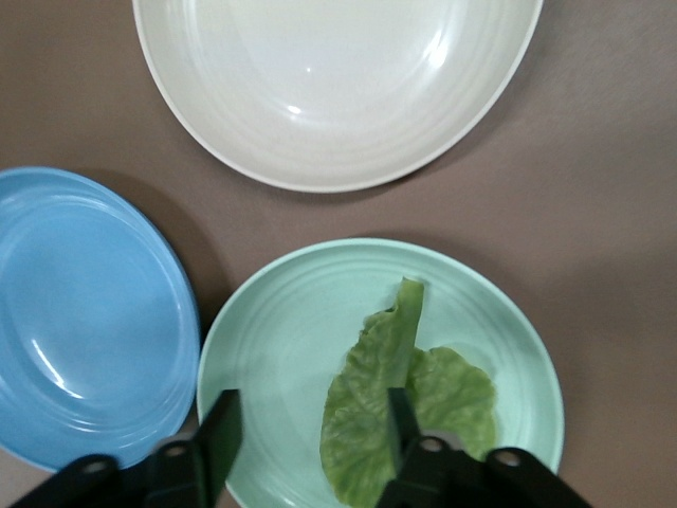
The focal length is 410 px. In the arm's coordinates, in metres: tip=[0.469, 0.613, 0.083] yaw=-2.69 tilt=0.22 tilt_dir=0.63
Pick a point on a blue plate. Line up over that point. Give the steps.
Blue plate: at (99, 327)
Spot straight below the gripper: (346, 344)
Offset right in the image ~ -0.163 m
Offset up in the image ~ 0.000 m
Image right, in the arm's axes = (cos(yaw), sin(yaw)) = (cos(-2.69), sin(-2.69)) = (-0.900, -0.436)
Image up, in the arm's axes = (-sin(yaw), cos(yaw)) = (0.436, -0.900)
Move = offset right * image right + offset up * image up = -0.163 * (-0.900, -0.436) + 0.000 * (0.436, -0.900) = (0.147, 0.071) m
New position = tip + move = (0.469, 0.613) + (0.147, 0.071) = (0.616, 0.684) m
Length of the move = sqrt(0.147**2 + 0.071**2) = 0.163 m
Lined up to begin with (within 0.02 m)? 0.163 >= 0.02, so no
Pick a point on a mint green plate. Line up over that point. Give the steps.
Mint green plate: at (280, 338)
Spot straight below the gripper: (346, 344)
Offset right in the image ~ -0.038 m
Offset up in the image ~ 0.002 m
Image right, in the arm's axes = (cos(yaw), sin(yaw)) = (cos(-2.69), sin(-2.69)) = (-0.900, -0.436)
Image up, in the arm's axes = (-sin(yaw), cos(yaw)) = (0.436, -0.900)
Move = offset right * image right + offset up * image up = -0.038 * (-0.900, -0.436) + 0.002 * (0.436, -0.900) = (0.035, 0.015) m
New position = tip + move = (0.469, 0.613) + (0.035, 0.015) = (0.504, 0.628) m
Length of the move = sqrt(0.035**2 + 0.015**2) = 0.038 m
Lined up to begin with (within 0.02 m)? 0.038 >= 0.02, so no
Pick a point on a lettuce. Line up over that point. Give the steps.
Lettuce: at (452, 396)
Spot straight below the gripper: (346, 344)
Offset right in the image ~ 0.057 m
Offset up in the image ~ -0.019 m
Image right, in the arm's axes = (cos(yaw), sin(yaw)) = (cos(-2.69), sin(-2.69)) = (-0.900, -0.436)
Image up, in the arm's axes = (-sin(yaw), cos(yaw)) = (0.436, -0.900)
Move = offset right * image right + offset up * image up = 0.057 * (-0.900, -0.436) + (-0.019) * (0.436, -0.900) = (-0.060, -0.008) m
New position = tip + move = (0.469, 0.613) + (-0.060, -0.008) = (0.409, 0.605) m
Length of the move = sqrt((-0.060)**2 + (-0.008)**2) = 0.061 m
Lined up to begin with (within 0.02 m)? 0.061 >= 0.02, so no
